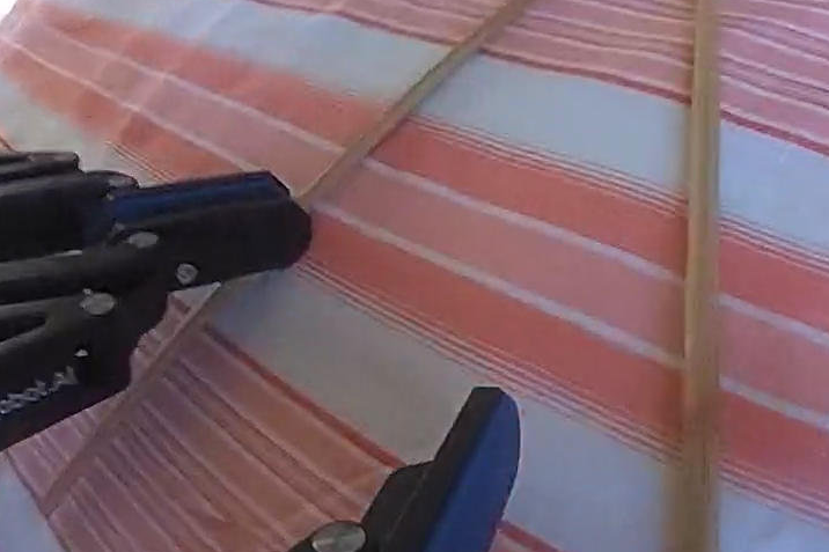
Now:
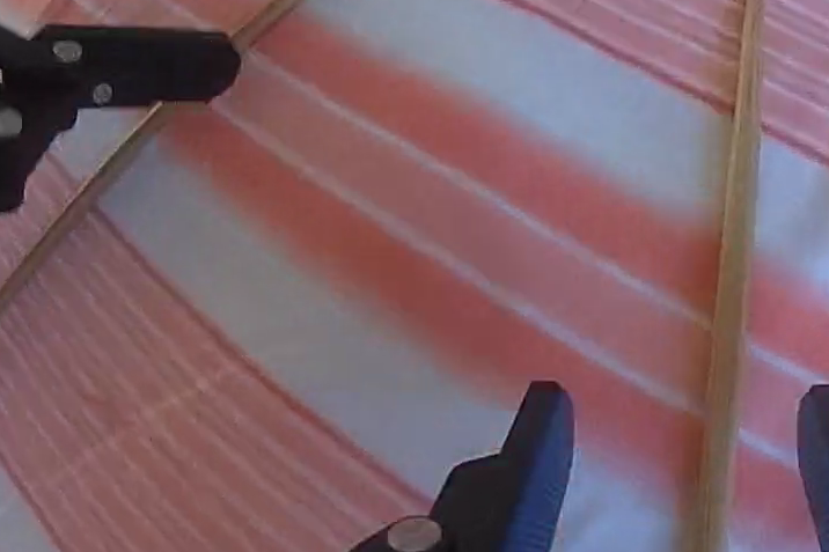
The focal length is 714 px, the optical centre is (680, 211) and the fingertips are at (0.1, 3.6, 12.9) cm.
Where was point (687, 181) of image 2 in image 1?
out of view
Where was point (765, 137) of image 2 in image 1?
out of view
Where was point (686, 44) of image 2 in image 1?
[817, 111]
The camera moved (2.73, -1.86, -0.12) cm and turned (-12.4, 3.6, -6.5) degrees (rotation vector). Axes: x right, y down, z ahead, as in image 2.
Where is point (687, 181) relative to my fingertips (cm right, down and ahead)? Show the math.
In image 1: out of view, so can't triangulate
Depth ≈ 15.8 cm
Right of the camera = (x - centre x) * depth / focal length = (687 - 680) * 15.8 / 714 = 0.2 cm
Down from the camera = (y - centre y) * depth / focal length = (181 - 211) * 15.8 / 714 = -0.7 cm
From the fingertips = (right, down, depth) - fingertips = (0.2, -0.7, 15.8) - (0.1, 3.6, 12.9) = (0.1, -4.3, 2.9) cm
Is that point where the fingertips would close? no
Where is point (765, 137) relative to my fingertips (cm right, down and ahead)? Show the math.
In image 1: out of view, so can't triangulate
Depth ≈ 16.2 cm
Right of the camera = (x - centre x) * depth / focal length = (765 - 680) * 16.2 / 714 = 1.9 cm
Down from the camera = (y - centre y) * depth / focal length = (137 - 211) * 16.2 / 714 = -1.7 cm
From the fingertips = (right, down, depth) - fingertips = (1.9, -1.7, 16.2) - (0.1, 3.6, 12.9) = (1.8, -5.3, 3.3) cm
Is that point where the fingertips would close? no
